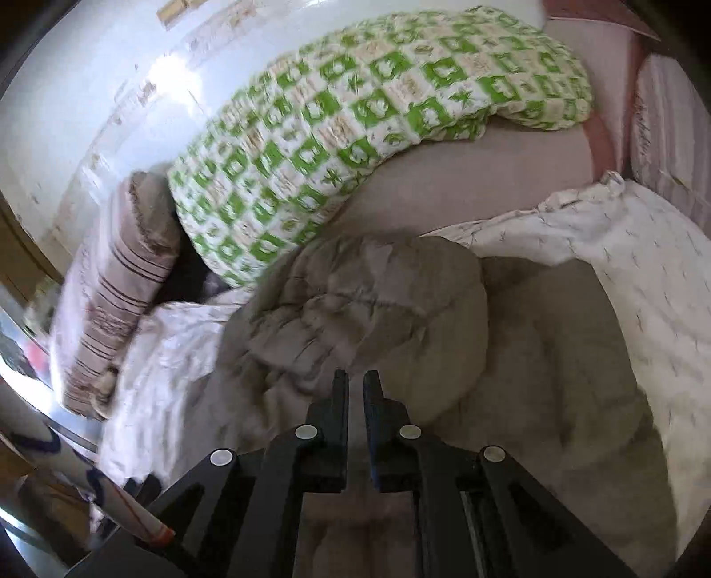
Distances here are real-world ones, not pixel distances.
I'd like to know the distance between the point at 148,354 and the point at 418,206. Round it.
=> 25 in.
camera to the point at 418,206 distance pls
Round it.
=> 14 in.
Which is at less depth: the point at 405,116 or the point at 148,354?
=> The point at 405,116.
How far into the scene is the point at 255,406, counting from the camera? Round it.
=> 8 in.
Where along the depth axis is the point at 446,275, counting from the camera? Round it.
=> 9 in.
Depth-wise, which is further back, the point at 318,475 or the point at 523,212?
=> The point at 523,212.
